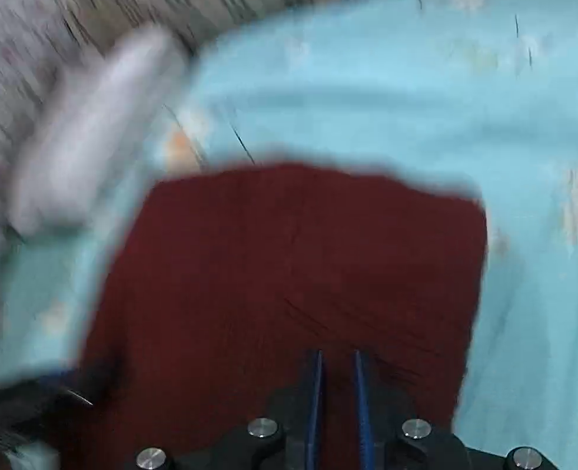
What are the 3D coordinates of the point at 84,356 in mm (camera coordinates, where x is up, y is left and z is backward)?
(-63, 116, -172)

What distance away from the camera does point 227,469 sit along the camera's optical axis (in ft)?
0.21

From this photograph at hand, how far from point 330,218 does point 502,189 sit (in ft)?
0.41

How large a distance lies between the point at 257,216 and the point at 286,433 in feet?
0.44

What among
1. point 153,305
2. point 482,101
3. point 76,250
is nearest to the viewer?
point 153,305

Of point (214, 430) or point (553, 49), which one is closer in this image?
point (214, 430)

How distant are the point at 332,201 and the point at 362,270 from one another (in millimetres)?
46

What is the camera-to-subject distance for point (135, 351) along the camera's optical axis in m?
0.17

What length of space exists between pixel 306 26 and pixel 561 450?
49.2 centimetres

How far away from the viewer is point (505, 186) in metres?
0.21

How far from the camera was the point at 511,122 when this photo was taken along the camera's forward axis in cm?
23.1

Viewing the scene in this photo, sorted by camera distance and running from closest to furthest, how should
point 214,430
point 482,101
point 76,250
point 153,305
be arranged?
point 214,430 < point 153,305 < point 482,101 < point 76,250

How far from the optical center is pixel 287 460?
7.0cm

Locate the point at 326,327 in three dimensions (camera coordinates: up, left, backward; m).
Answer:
(-0.040, -0.016, -0.154)

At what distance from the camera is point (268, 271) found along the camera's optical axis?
0.18 meters

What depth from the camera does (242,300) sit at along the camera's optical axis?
0.561 feet

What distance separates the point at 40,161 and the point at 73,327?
36.4 centimetres

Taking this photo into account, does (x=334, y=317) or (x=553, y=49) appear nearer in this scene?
(x=334, y=317)

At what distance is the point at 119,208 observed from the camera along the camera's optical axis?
0.44 meters

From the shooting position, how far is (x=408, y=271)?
163 mm

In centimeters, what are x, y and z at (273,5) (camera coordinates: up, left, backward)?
(32.1, 3.2, -43.7)

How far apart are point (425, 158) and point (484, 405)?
0.18 metres

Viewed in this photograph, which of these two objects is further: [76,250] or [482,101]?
[76,250]
